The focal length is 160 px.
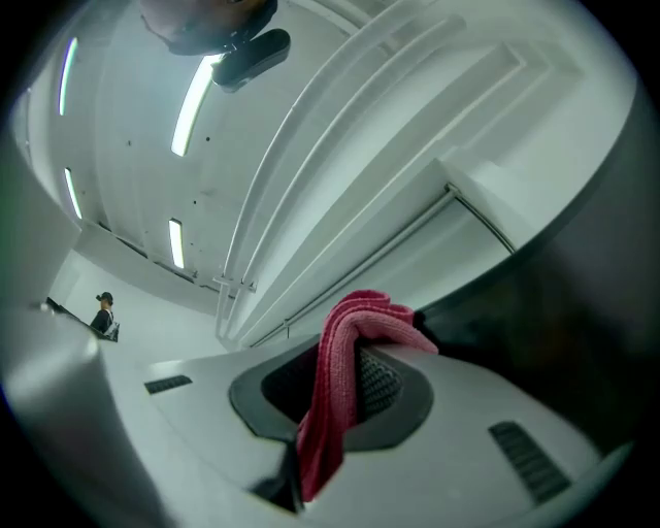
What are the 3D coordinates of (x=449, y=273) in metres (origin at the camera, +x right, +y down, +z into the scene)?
(0.463, 0.048, 0.534)

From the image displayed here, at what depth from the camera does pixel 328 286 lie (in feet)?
3.67

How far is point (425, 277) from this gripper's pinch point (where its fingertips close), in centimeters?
64.9

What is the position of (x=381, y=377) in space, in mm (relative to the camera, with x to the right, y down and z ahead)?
(27, 64, 72)

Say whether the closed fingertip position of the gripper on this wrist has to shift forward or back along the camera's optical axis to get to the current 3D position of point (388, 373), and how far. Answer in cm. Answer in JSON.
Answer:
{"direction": "back", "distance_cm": 3.9}

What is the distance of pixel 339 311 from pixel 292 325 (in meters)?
1.52

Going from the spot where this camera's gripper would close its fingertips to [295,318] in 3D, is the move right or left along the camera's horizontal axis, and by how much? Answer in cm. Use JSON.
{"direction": "left", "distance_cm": 33.8}

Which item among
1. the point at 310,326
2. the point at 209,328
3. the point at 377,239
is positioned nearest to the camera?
the point at 377,239

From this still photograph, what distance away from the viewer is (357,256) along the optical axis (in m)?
0.92

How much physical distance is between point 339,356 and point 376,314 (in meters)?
0.04

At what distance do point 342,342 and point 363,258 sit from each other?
0.85 m

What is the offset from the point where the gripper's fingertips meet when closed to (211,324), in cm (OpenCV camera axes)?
(-222.9, 110.8, 224.4)

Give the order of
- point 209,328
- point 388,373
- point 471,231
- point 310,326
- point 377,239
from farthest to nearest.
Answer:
point 209,328
point 310,326
point 377,239
point 471,231
point 388,373

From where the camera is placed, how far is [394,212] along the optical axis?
0.71 meters

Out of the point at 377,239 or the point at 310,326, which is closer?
the point at 377,239

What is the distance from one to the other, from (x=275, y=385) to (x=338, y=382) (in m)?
0.04

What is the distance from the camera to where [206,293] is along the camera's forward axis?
8.591 ft

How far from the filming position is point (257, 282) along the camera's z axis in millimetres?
1395

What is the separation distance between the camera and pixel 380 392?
2.80 inches

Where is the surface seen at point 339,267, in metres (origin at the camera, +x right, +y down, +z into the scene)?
(0.047, 0.037, 0.987)

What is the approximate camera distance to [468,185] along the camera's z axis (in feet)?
1.33

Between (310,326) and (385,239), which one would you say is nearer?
(385,239)

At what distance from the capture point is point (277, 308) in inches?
53.93

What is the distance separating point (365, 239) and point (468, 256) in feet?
1.64

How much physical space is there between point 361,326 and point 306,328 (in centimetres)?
124.6

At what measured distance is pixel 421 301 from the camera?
59.0cm

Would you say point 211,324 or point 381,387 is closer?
point 381,387
